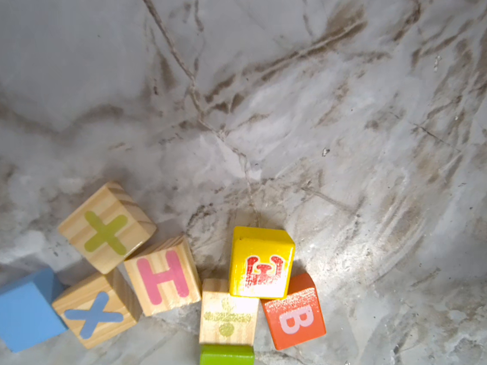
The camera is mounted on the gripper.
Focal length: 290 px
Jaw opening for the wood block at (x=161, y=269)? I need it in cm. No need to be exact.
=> 3 cm
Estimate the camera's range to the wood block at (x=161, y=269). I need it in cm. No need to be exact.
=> 14 cm
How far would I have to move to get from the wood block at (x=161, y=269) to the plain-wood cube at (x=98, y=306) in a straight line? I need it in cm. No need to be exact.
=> 4 cm
